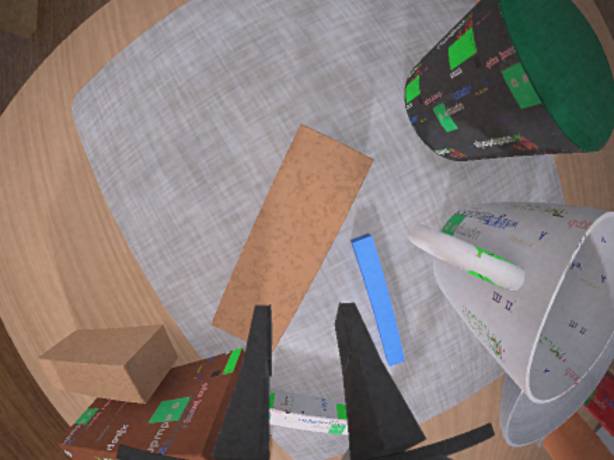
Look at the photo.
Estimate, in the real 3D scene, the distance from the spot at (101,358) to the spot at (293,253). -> 152 mm.
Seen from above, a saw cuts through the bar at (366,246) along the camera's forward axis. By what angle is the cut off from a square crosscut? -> 69 degrees.
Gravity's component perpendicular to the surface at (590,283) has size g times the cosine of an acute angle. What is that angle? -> 88 degrees.
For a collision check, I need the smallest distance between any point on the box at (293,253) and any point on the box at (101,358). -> 55 mm.
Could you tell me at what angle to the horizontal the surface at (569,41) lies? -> 0 degrees.
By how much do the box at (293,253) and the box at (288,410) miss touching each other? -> 54 mm.
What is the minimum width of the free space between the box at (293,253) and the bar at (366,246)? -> 14 mm.
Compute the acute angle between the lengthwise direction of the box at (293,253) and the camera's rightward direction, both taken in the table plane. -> 64 degrees.
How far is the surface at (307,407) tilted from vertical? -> 1 degree.
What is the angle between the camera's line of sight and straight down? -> 10 degrees.
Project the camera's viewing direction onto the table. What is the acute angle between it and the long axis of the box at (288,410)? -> 73 degrees.
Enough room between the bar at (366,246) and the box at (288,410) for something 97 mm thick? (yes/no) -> No.
